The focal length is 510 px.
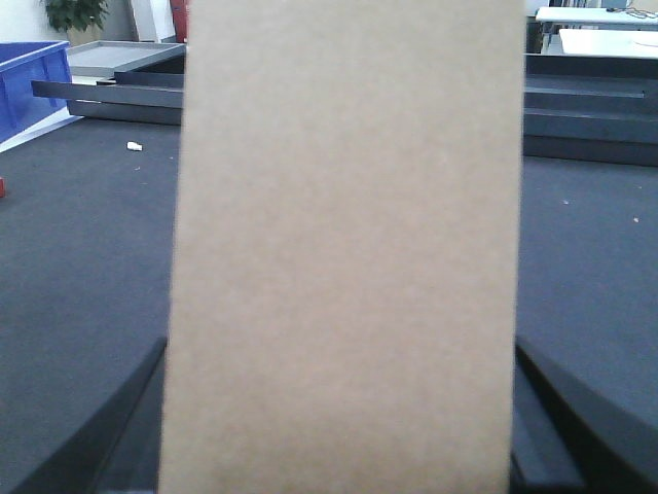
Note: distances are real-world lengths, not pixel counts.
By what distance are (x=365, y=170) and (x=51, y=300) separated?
628mm

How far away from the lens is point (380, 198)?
0.282ft

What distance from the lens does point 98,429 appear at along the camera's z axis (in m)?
0.084

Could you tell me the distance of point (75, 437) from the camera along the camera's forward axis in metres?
0.081

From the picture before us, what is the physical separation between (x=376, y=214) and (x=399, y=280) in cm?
1.2

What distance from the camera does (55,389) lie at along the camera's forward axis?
48.0 cm

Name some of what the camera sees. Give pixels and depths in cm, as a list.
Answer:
- blue bin [31,83]: 113.1 cm
- cardboard box [344,237]: 8.6 cm

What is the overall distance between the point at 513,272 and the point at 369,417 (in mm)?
34

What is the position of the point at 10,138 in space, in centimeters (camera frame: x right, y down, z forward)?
(-69.1, -20.0, 111.2)

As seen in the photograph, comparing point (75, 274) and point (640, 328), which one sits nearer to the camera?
point (640, 328)

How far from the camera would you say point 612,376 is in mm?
476

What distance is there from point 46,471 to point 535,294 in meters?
0.574

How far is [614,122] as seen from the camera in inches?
33.01

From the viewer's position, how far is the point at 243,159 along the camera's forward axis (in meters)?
0.088

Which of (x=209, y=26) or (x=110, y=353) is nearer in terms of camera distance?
(x=209, y=26)

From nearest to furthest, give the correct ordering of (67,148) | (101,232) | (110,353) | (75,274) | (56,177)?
1. (110,353)
2. (75,274)
3. (101,232)
4. (56,177)
5. (67,148)

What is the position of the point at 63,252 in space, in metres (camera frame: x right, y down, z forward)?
(-0.367, 0.031, 0.707)

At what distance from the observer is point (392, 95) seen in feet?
0.285
